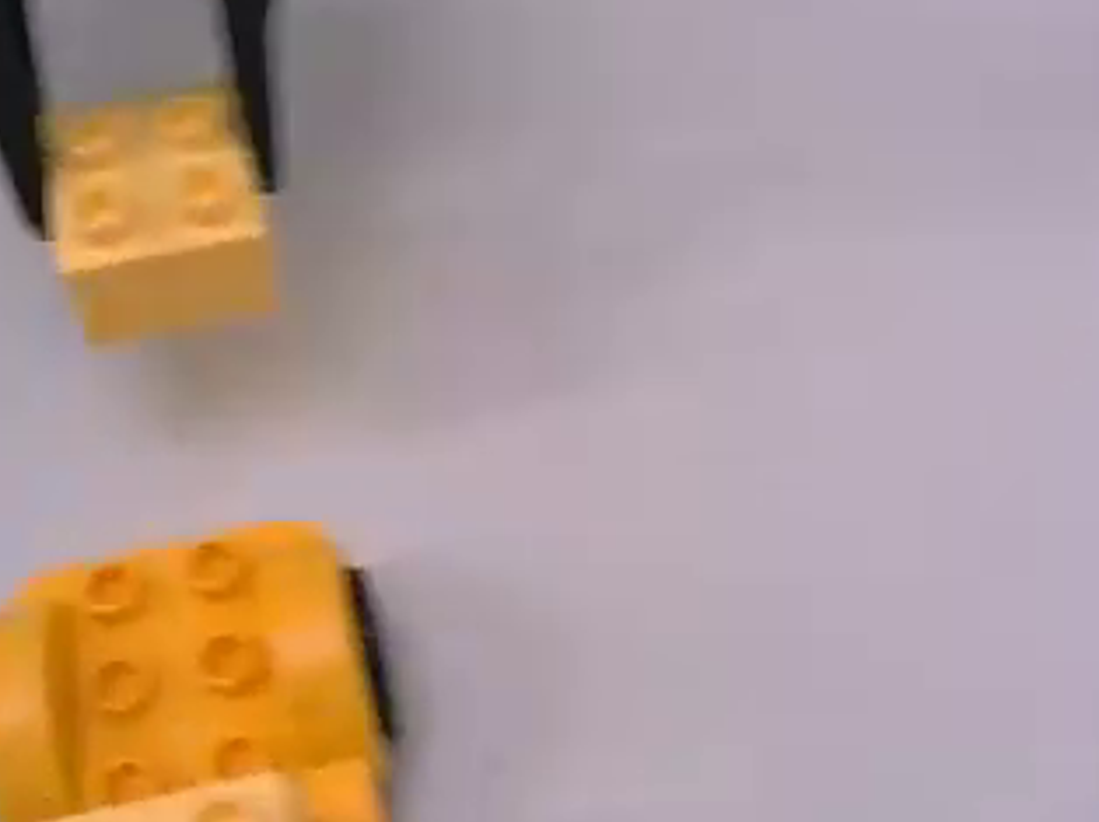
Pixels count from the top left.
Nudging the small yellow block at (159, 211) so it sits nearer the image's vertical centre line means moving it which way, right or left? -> right
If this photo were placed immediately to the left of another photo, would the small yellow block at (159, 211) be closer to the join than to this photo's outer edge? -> no
